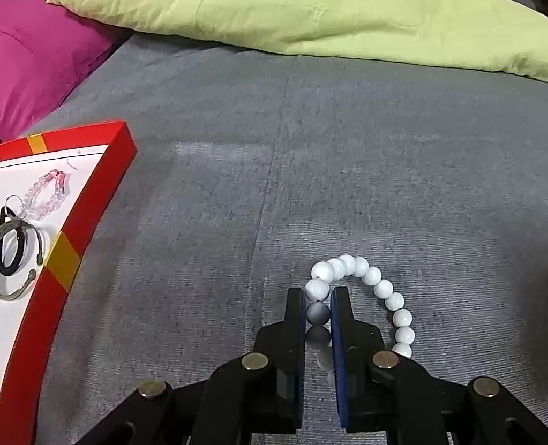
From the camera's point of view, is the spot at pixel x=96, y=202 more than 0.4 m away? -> No
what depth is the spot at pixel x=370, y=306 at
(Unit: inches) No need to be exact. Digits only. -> 6
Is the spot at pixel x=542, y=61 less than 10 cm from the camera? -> No
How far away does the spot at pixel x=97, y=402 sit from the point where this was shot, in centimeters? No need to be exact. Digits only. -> 13
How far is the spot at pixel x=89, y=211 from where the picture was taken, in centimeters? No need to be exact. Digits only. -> 20
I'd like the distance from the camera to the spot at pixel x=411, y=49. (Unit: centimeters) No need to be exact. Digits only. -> 36
